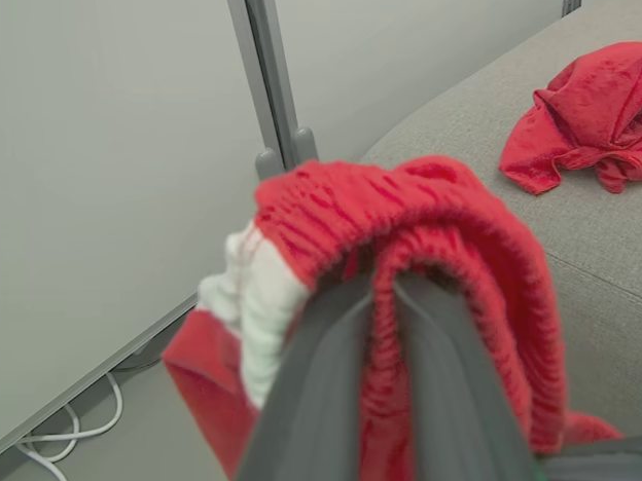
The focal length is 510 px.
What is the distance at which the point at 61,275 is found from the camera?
0.659 m

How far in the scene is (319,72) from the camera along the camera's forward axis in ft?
2.651

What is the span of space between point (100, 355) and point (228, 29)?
0.477 metres

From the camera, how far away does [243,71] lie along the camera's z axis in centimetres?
71.2

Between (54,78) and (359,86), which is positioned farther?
(359,86)

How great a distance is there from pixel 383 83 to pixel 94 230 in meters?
0.552

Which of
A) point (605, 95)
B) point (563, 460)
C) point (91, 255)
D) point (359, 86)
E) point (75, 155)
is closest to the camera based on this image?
point (563, 460)

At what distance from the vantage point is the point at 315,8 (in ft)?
2.446

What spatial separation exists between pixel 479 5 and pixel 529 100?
24.27 inches

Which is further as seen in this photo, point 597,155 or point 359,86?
point 359,86

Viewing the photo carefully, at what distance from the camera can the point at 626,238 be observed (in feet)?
1.242

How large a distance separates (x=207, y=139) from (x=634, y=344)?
579 millimetres

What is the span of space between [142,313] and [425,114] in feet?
1.602

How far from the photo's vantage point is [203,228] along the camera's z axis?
779 mm

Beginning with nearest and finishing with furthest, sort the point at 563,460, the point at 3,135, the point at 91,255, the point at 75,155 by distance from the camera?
the point at 563,460 → the point at 3,135 → the point at 75,155 → the point at 91,255

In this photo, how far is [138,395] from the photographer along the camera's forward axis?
79.9 cm

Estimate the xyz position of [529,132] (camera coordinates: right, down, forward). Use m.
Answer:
(0.198, -0.102, 0.447)

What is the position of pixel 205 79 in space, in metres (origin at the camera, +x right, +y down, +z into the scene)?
(-0.153, -0.216, 0.677)

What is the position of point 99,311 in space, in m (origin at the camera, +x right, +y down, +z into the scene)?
(-0.287, 0.091, 0.718)

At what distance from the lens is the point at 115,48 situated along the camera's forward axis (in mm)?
585

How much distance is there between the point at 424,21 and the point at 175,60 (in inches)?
20.62

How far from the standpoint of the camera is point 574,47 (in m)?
0.636

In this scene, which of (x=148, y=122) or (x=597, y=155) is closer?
(x=597, y=155)
